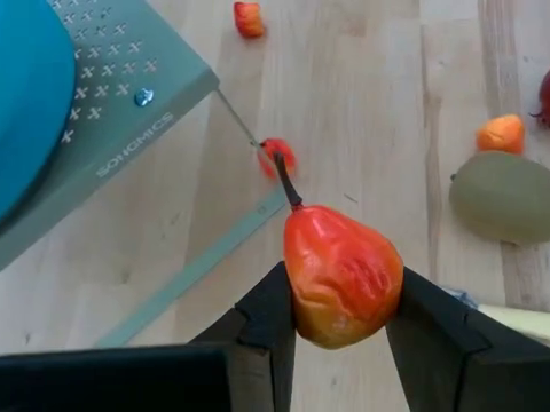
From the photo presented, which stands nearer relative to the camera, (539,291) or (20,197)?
(20,197)

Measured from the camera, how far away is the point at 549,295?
8.53 inches

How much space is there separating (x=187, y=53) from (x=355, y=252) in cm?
12.4

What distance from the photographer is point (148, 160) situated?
0.35 meters

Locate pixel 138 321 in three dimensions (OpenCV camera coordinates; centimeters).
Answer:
(-10.7, 9.0, 29.8)

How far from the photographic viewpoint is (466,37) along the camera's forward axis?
294mm

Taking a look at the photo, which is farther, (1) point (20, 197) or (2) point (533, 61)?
(2) point (533, 61)

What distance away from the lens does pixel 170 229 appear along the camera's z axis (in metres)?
0.32

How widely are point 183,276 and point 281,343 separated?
0.24m

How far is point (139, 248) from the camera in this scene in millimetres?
321

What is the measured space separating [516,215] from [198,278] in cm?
22.5

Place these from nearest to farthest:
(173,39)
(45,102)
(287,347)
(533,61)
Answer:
(287,347), (45,102), (173,39), (533,61)

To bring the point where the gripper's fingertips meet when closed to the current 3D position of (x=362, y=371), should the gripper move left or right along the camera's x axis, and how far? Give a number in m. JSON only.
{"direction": "right", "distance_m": 0.038}

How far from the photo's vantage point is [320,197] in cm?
28.7

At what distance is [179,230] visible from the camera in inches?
12.39

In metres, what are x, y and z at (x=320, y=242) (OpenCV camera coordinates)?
(0.011, 0.009, 0.087)

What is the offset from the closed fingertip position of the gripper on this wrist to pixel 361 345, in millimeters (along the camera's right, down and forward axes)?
(38, 73, 134)

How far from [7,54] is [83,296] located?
24.2cm

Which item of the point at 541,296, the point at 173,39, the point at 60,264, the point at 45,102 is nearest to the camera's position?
the point at 45,102

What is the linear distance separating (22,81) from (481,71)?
0.975ft

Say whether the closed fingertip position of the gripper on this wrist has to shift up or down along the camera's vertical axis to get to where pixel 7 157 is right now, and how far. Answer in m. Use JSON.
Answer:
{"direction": "up", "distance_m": 0.037}

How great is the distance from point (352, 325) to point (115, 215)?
0.30 m

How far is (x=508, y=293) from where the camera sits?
0.23m

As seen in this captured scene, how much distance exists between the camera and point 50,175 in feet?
0.52

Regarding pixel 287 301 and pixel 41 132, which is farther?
pixel 41 132

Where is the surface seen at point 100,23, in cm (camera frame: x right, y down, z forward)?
(-8.4, -8.8, 18.6)

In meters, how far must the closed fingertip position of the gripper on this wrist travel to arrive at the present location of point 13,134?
0.12
